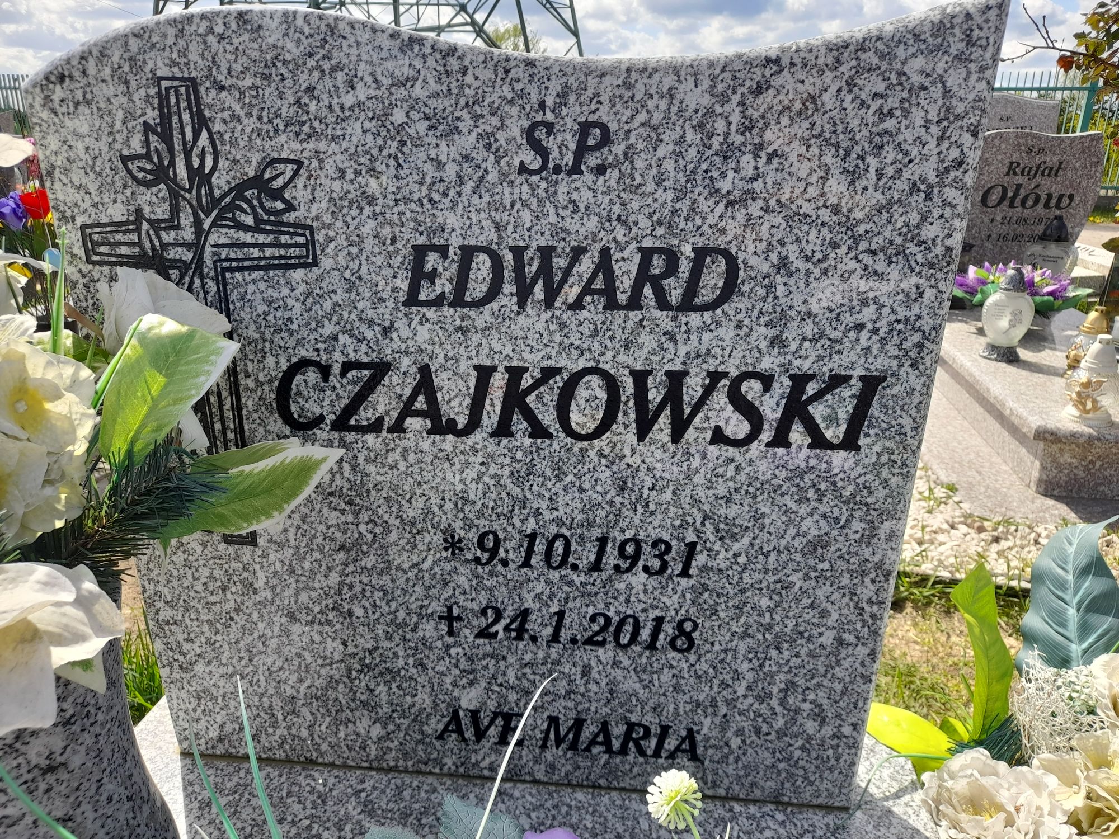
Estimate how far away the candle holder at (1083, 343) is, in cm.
261.6
